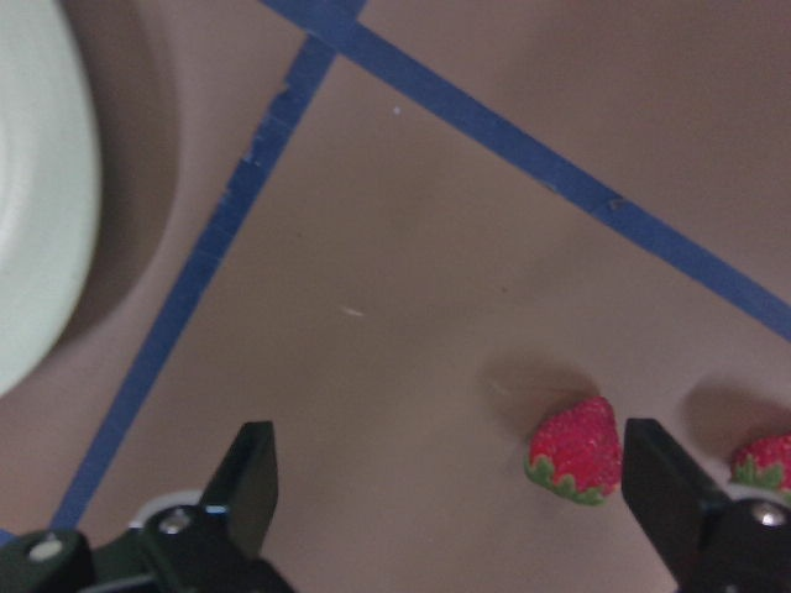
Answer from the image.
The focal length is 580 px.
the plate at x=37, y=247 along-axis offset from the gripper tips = 2.3 cm.
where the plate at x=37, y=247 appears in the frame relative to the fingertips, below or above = Above.
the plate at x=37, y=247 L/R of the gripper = Left.
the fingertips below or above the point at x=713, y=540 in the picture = Above.
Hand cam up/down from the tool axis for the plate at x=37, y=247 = Up.
